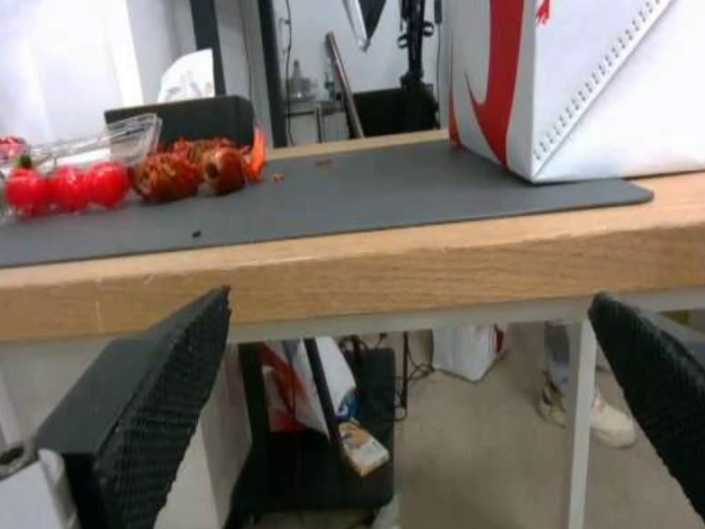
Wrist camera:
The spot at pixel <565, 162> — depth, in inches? Roughly 9.6in.
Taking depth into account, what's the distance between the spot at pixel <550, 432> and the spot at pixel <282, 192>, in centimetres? Roughly 129.2cm.
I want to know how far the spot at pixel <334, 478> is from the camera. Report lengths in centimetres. Roughly 117.0cm.
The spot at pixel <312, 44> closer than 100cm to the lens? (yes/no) No.
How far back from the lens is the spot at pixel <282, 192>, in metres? Roughly 0.339m.
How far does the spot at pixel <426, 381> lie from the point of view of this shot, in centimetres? Roughly 164.7cm.
